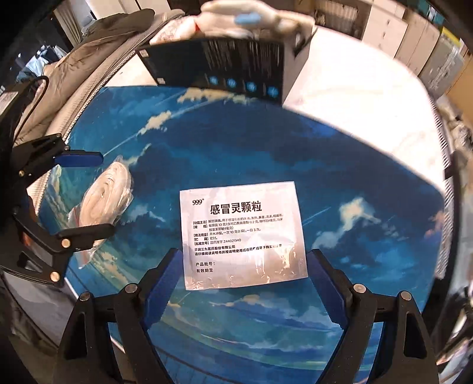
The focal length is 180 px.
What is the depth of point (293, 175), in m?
0.159
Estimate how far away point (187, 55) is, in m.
0.134
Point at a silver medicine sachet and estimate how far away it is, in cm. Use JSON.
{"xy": [241, 233], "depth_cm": 15.3}
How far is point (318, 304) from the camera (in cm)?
13.4
